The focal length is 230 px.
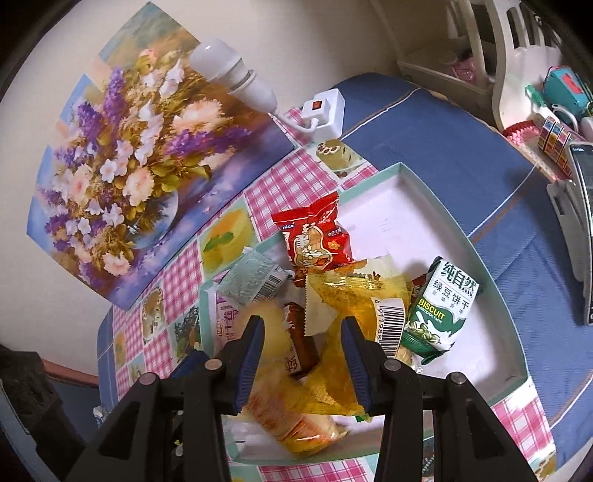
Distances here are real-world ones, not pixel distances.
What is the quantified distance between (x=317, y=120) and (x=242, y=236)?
7.79 inches

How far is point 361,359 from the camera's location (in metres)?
0.08

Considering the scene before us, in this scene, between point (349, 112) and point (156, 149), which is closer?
point (156, 149)

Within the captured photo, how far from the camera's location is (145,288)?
0.45 m

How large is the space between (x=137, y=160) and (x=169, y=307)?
0.27m

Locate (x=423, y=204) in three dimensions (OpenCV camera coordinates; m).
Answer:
(0.120, -0.056, 0.194)

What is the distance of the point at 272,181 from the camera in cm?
33.2

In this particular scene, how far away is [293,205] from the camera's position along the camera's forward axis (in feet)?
0.95

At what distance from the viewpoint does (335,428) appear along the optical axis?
153 millimetres

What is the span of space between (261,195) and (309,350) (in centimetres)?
23.9

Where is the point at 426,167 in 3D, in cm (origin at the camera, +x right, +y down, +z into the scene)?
(14.1, -10.6, 21.2)

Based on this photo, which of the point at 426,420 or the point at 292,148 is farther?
the point at 292,148

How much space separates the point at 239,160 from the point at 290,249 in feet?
0.71

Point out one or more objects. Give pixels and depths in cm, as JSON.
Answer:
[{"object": "yellow pack", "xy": [355, 297], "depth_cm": 14.1}, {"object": "green biscuit pack", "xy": [441, 315], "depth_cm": 12.9}]

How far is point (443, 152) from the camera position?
20.5 centimetres

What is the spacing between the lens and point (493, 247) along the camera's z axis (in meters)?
0.15

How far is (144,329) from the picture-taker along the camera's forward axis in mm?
396

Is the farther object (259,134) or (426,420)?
(259,134)
